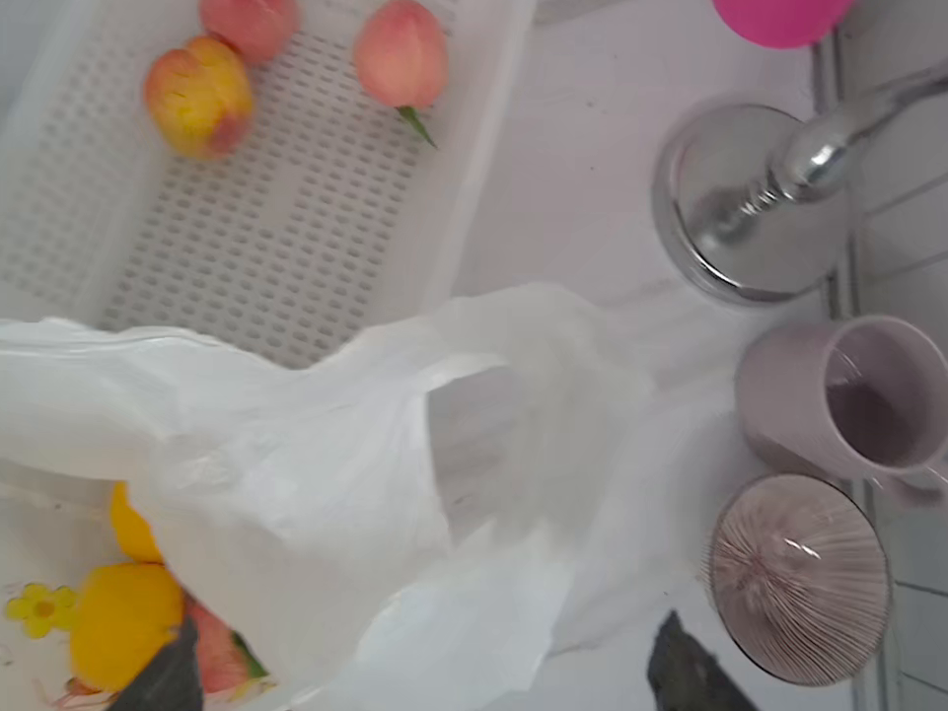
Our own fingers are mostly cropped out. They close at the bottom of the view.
1. Which way is the ribbed bowl at 799,578, left or right of the gripper jaws? Format: JSON
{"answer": "right"}
2. Gripper needs to go left or right to reach the mauve mug at 856,404? Format: JSON
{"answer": "right"}
3. Tell me the along-axis distance from the gripper's tips to the ribbed bowl at 799,578. I need it in millimetres. Format: JSON
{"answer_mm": 244}
